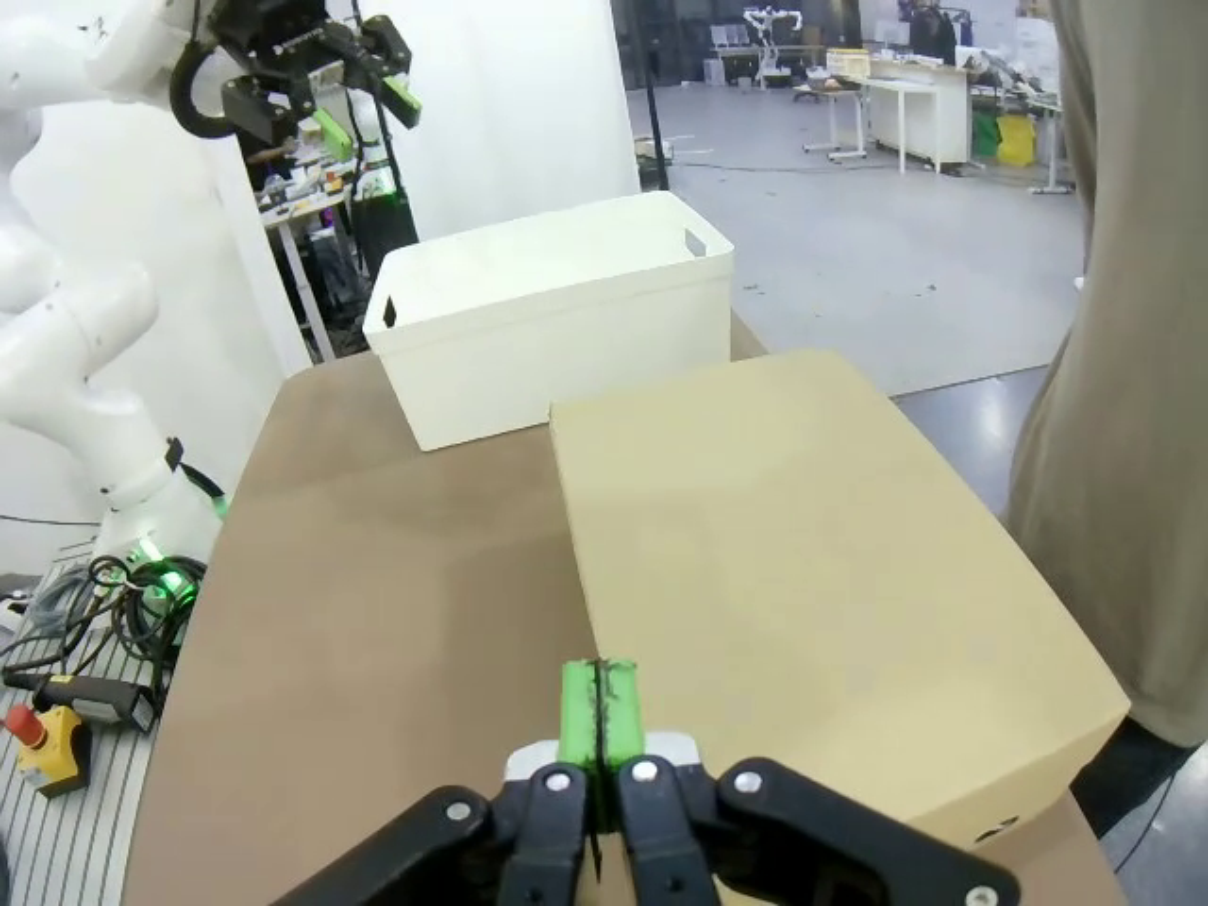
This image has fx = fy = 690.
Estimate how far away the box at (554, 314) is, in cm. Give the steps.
True size ≈ 33.1 cm
Endpoints: (380, 358), (730, 270)
Size in the image = √((730 - 380)² + (358 - 270)²) = 361 px
Distance from the camera = focal length × true size / size in the image = 690 × 33.1 / 361 = 63.3 cm
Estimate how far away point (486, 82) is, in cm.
229.3
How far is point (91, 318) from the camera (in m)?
0.61
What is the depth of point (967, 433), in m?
2.06
